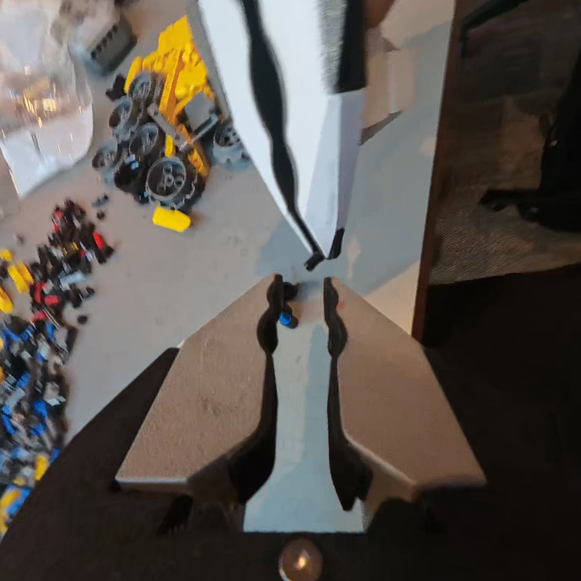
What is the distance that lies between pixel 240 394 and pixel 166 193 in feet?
0.715

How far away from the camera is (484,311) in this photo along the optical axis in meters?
0.252

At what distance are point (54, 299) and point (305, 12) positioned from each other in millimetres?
283

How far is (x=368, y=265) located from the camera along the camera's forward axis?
0.188 metres

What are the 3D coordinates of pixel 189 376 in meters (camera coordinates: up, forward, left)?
(-0.021, 0.086, 0.024)

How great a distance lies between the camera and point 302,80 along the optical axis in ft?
0.381

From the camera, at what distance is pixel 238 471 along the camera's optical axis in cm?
6.7

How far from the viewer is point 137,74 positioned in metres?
0.325

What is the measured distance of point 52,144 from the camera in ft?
1.158

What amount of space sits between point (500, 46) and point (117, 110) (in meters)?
1.099

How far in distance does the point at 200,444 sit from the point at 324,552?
0.102 ft

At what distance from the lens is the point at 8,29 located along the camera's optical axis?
13.99 inches

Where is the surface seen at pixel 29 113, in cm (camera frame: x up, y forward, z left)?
(17.1, 37.6, 25.5)

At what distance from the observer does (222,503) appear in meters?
0.067

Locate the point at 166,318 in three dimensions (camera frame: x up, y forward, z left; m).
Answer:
(-0.020, 0.239, 0.081)

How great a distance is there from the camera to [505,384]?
0.228 m

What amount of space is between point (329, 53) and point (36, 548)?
0.127m
